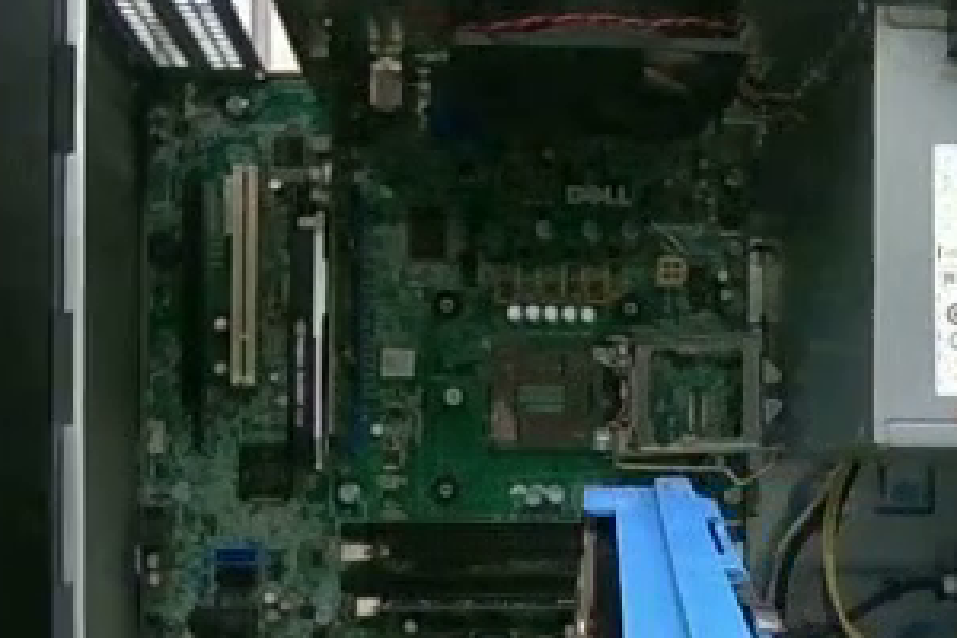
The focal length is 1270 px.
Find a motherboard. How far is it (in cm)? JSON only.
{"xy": [413, 333], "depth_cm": 51.3}
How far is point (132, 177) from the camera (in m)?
0.48
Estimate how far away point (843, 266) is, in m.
0.42
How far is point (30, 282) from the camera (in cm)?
34.8
